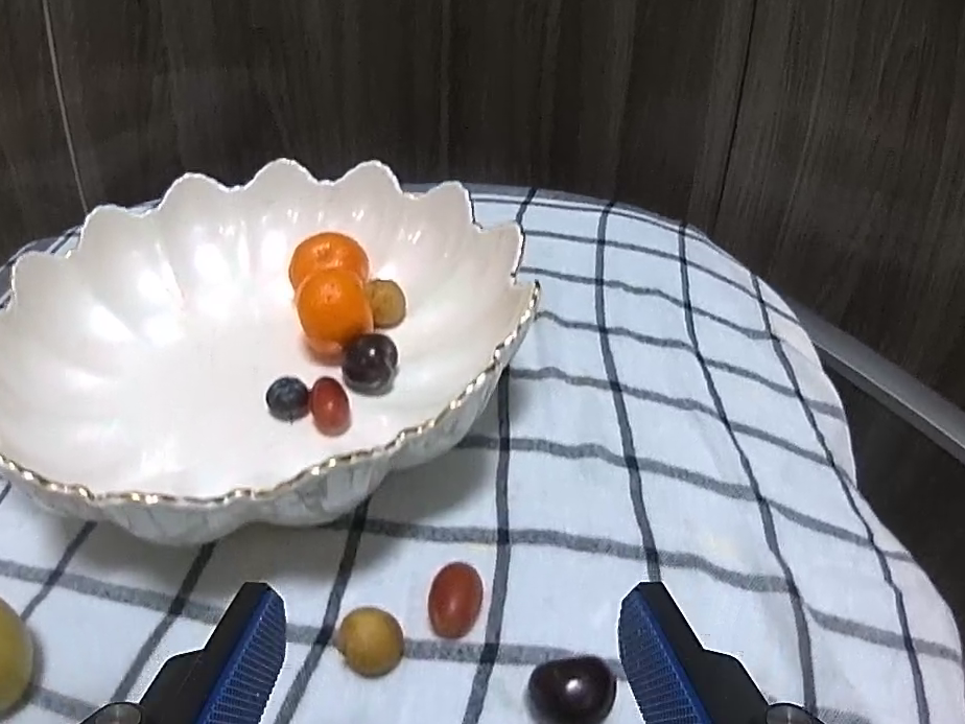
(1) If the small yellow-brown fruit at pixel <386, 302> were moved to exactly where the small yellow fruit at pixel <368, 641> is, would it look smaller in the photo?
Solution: no
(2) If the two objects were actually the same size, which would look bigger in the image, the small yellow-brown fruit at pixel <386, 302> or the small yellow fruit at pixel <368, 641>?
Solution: the small yellow fruit
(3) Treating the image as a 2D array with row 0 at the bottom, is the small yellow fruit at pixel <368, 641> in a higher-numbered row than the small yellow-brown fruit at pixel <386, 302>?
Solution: no
